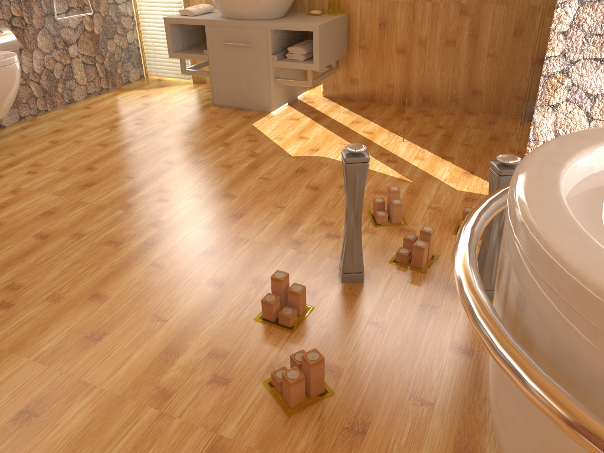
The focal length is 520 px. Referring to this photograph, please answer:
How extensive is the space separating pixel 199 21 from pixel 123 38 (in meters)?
0.99

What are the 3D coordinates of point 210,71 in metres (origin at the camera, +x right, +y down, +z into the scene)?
(-0.62, -1.05, 3.56)

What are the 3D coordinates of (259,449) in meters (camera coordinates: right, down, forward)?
(-0.10, 0.52, 1.23)

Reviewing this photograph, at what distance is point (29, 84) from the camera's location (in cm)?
341

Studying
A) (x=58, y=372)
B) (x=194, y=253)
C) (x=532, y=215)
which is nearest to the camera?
(x=532, y=215)

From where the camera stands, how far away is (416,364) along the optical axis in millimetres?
1457

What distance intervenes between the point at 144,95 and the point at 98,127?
0.72 meters

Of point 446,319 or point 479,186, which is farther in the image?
point 479,186

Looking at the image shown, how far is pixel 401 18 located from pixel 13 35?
7.79ft

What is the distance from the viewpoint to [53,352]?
1527mm

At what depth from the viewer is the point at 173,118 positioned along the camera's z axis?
3.44m

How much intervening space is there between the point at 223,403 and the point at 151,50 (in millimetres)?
3669

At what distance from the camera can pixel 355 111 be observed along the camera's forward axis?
3.50 meters

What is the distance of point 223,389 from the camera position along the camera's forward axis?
1.39 m

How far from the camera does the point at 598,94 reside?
199 cm

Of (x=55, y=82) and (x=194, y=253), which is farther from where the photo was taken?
(x=55, y=82)

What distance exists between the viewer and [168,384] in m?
1.41

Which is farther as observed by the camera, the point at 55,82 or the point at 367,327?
the point at 55,82

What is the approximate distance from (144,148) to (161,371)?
1.80 m

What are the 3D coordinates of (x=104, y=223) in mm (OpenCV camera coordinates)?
(-832, -11, 2200)

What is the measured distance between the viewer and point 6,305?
1726mm

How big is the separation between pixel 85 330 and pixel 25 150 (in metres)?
1.81

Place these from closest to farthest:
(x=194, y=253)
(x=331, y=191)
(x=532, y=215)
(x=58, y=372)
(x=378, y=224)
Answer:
(x=532, y=215) → (x=58, y=372) → (x=194, y=253) → (x=378, y=224) → (x=331, y=191)
